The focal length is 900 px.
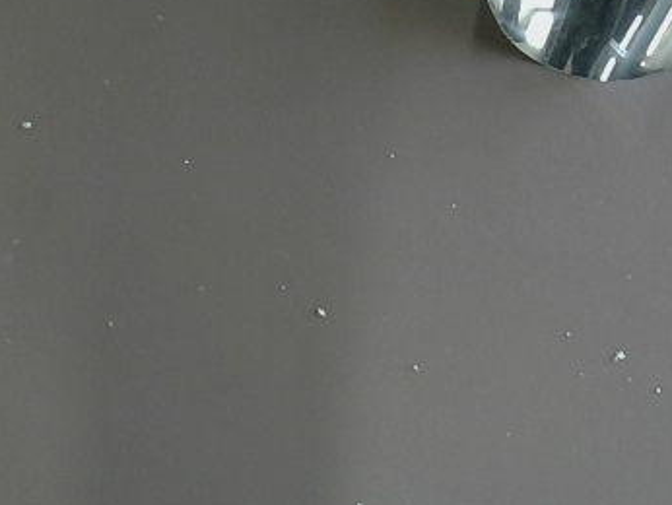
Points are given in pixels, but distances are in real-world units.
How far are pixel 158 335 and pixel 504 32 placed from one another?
0.155 meters

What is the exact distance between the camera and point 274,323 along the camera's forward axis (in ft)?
1.022

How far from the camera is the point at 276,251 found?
30.9cm

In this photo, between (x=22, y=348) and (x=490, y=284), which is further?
(x=22, y=348)

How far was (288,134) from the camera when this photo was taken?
0.998ft

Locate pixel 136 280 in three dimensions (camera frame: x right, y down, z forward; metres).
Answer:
(-0.067, 0.010, 0.316)

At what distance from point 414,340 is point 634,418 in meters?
0.079

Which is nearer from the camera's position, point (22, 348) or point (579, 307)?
point (579, 307)

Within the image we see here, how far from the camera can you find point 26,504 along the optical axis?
0.330m

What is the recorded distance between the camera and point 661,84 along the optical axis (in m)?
0.286

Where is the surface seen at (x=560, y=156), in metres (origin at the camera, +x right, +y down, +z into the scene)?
(0.075, -0.032, 0.293)

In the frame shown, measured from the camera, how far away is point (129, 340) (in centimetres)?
31.9

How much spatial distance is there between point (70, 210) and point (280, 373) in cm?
9.0

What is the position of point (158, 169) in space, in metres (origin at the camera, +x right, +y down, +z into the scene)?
(-0.060, -0.028, 0.311)

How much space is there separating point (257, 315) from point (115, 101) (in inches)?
3.40

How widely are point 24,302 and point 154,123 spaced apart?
0.077 m

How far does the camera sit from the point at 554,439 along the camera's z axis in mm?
303

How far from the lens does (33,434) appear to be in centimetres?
32.7

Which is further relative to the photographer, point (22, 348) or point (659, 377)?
point (22, 348)

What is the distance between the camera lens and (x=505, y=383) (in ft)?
0.995

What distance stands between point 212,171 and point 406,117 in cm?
6.8
